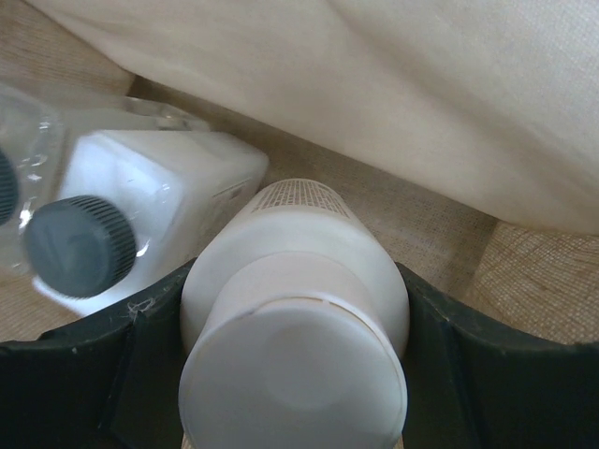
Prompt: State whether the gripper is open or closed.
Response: Closed around a white bottle

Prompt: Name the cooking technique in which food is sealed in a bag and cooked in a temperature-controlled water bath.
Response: Sous vide

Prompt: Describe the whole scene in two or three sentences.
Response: A black gripper holds a white, rounded bottle with its cap facing the camera. To the left are a whitish square-sided bottle with a dark grey cap and a clear container. Beige fabric covers the upper right, and there is a brown surface and coarse woven material around the items.

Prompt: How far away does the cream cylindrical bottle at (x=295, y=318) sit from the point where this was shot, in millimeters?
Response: 72

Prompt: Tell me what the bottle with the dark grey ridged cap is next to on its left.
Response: It is next to a clear, transparent container.

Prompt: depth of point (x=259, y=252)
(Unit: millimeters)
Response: 99

